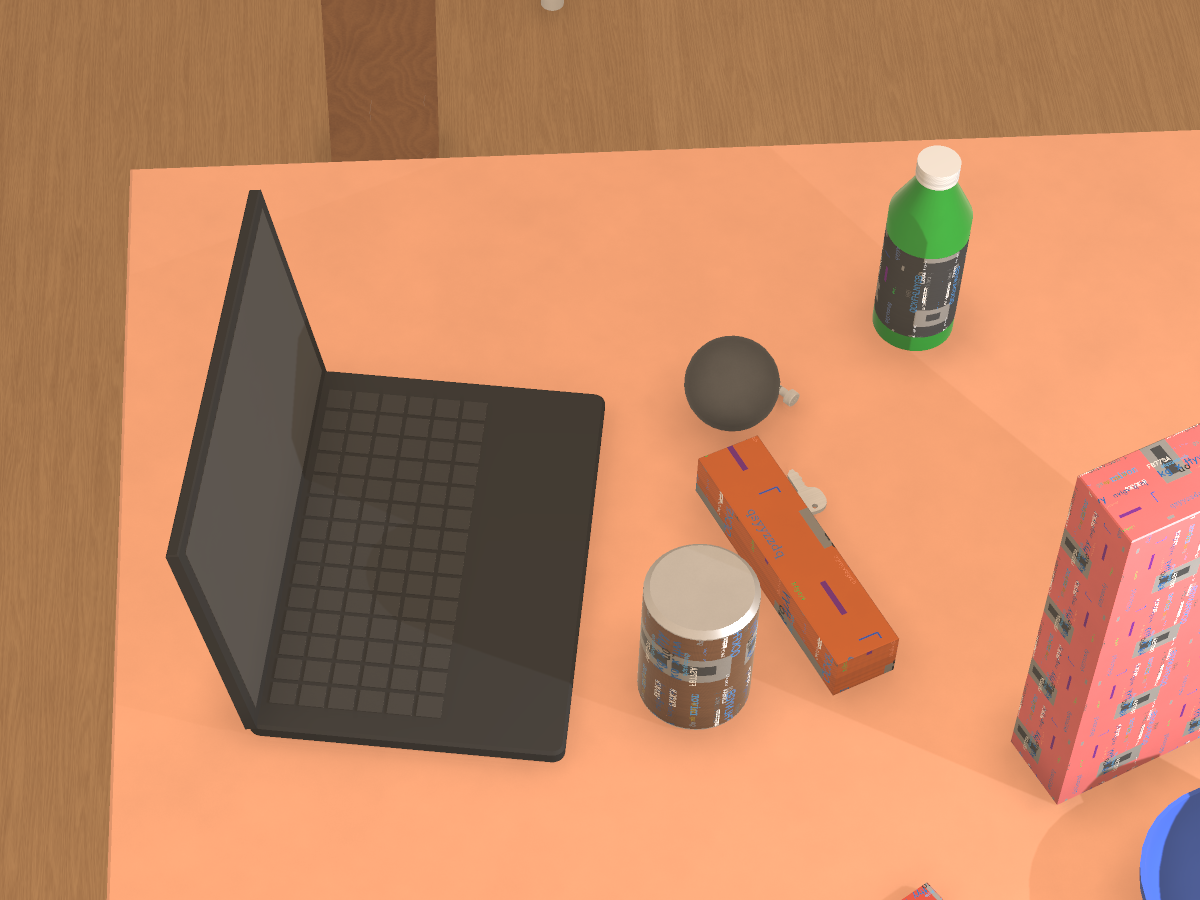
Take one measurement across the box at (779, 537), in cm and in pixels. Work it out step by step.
Real size ~ 19.3 cm
Edge pixels: (720, 450), (873, 677)
Apparent size = sqrt((873 - 720)**2 + (677 - 450)**2) = 274 px
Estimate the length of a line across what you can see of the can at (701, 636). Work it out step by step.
Real size ~ 7.3 cm
Edge pixels: (640, 632), (755, 640)
Apparent size = sqrt((755 - 640)**2 + (640 - 632)**2) = 115 px
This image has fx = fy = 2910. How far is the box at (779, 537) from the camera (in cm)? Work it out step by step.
Depth = focal length * real size / apparent size = 2910 * 19.3 / 274 = 205.0 cm
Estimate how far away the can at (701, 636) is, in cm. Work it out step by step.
Depth = focal length * real size / apparent size = 2910 * 7.3 / 115 = 184.7 cm
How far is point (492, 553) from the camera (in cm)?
195.1
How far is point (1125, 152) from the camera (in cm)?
221.7
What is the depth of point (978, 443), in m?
2.04
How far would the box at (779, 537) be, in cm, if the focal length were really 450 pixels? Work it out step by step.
Depth = focal length * real size / apparent size = 450 * 19.3 / 274 = 31.7 cm
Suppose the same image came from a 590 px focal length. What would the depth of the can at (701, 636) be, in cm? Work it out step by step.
Depth = focal length * real size / apparent size = 590 * 7.3 / 115 = 37.5 cm
